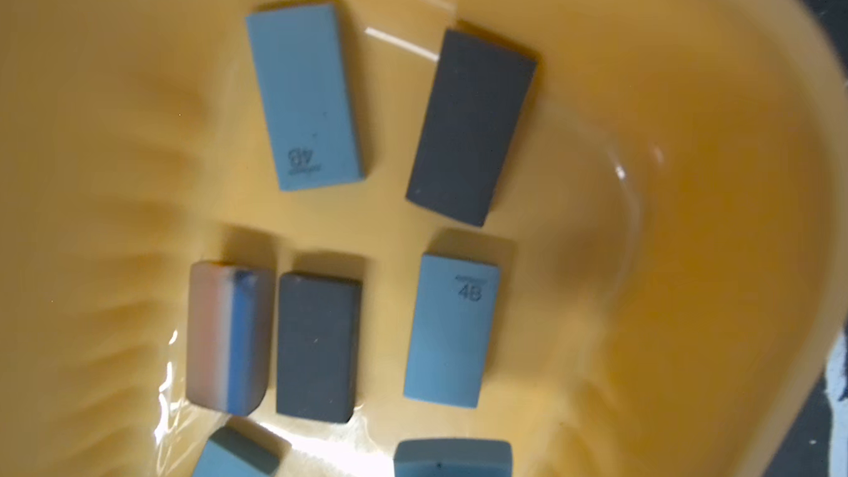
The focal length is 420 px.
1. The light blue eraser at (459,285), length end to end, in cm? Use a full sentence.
Based on the photo, the length of the light blue eraser at (459,285) is estimated at 4.4cm.
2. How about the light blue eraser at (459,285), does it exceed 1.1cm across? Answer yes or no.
yes
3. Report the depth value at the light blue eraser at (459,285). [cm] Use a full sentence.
The camera sees the light blue eraser at (459,285) at a depth of 12.8cm.
